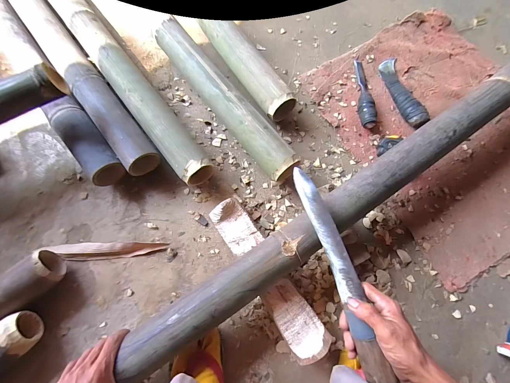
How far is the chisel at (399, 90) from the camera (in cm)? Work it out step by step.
Edge pixels: (382, 61), (422, 125)
Actual size ~ 18.0 cm
Size in the image = sqrt((422 - 382)**2 + (125 - 61)**2) = 75 px
Focal length ~ 250 px
Depth = focal length * actual size / size in the image = 250 * 18.0 / 75 = 60.0 cm
